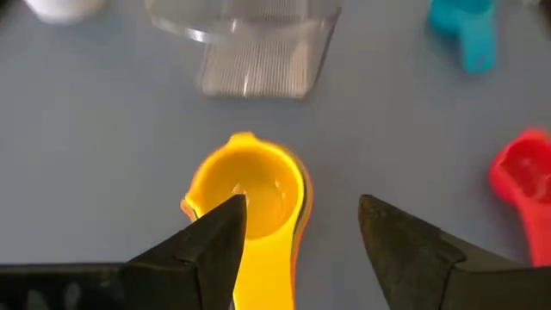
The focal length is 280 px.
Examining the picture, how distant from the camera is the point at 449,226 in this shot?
0.234 metres

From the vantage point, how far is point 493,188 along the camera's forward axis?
0.240 metres

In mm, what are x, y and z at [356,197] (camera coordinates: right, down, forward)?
(69, 35, 244)

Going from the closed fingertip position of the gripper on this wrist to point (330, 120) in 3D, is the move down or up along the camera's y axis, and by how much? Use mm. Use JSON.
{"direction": "up", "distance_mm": 57}

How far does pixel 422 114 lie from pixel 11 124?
42.6 cm

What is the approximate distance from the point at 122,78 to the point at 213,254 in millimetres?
315

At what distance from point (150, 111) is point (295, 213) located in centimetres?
20.2

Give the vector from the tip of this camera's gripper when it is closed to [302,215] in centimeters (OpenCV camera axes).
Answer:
(0.6, 2.0, 7.6)

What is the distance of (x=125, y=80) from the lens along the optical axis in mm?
314

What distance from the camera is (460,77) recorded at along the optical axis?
308 mm

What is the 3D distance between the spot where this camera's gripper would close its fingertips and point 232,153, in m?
0.105

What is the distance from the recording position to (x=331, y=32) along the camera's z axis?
13.56 inches

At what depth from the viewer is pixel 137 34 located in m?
0.351

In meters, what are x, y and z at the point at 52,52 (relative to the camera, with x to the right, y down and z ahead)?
(-0.276, -0.128, 0.338)

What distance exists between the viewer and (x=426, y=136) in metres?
0.272

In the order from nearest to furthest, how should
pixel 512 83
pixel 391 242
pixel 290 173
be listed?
pixel 391 242, pixel 290 173, pixel 512 83

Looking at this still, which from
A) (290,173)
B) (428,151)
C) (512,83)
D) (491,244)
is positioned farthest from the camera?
(512,83)

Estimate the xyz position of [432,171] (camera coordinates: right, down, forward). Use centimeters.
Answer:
(14.2, 1.3, 25.5)

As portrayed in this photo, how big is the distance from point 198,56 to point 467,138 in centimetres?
30.4

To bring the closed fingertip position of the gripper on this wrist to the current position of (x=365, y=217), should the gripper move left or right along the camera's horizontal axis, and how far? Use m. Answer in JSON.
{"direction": "right", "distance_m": 0.021}

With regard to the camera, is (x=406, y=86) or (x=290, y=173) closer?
(x=290, y=173)

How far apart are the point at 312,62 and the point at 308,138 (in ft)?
0.329

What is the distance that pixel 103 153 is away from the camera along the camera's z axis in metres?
0.269

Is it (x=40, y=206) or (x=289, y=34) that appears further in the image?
(x=289, y=34)

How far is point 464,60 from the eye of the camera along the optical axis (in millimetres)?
306

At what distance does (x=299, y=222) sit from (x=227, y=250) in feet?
0.353

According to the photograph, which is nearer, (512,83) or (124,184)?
(124,184)
